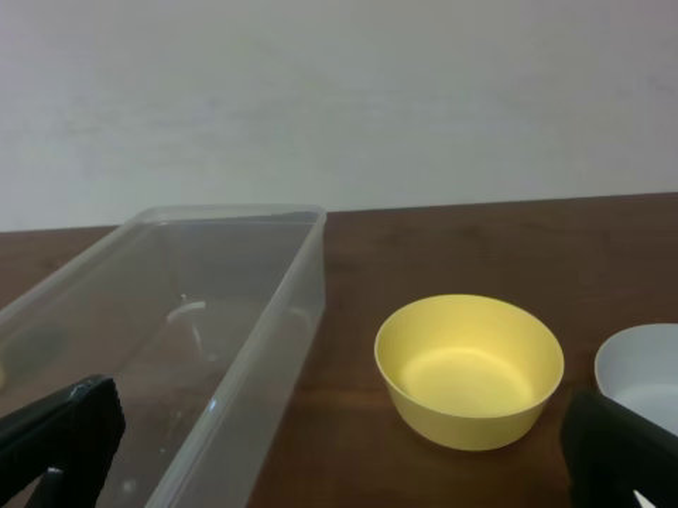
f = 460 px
If the robot shifts sideways to the camera's left, does it go toward or away from the container at pixel (180,309)?

Toward.

If something struck the container at pixel (180,309) on its right as seen in the photo, would the container at pixel (180,309) move toward the middle or the edge of the frame?

The edge.

Is the left half of the image free of the yellow bowl at pixel (469,353)?

Yes.

